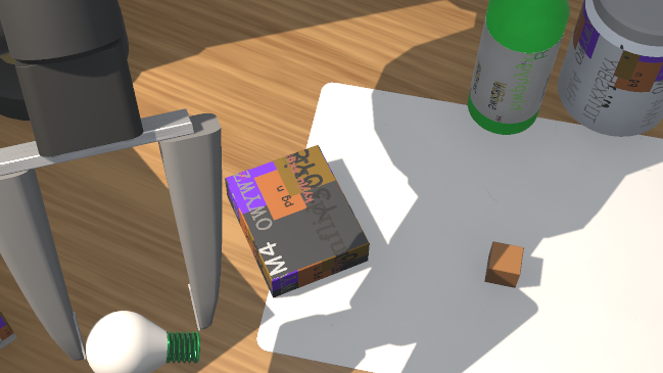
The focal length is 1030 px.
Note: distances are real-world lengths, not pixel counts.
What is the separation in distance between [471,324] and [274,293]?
13.4 centimetres

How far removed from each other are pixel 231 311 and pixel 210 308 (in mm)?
169

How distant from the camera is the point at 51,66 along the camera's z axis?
455 mm

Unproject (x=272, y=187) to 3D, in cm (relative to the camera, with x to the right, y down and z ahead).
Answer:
(-4.1, 0.1, 71.6)

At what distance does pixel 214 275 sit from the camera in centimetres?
52.1

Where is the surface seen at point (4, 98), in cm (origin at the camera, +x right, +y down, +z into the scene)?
(-23.9, -6.4, 75.0)

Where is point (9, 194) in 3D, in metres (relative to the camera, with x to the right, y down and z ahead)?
(-0.148, 0.004, 0.472)

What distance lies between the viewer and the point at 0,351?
68.0cm

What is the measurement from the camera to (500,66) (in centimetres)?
71.2

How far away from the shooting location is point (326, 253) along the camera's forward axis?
69.0 cm

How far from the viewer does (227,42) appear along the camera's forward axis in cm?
81.8

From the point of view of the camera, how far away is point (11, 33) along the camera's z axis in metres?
0.449

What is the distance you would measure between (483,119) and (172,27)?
0.260m

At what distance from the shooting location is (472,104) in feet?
2.537

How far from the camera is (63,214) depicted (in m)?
0.734

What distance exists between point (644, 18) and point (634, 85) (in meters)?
0.054
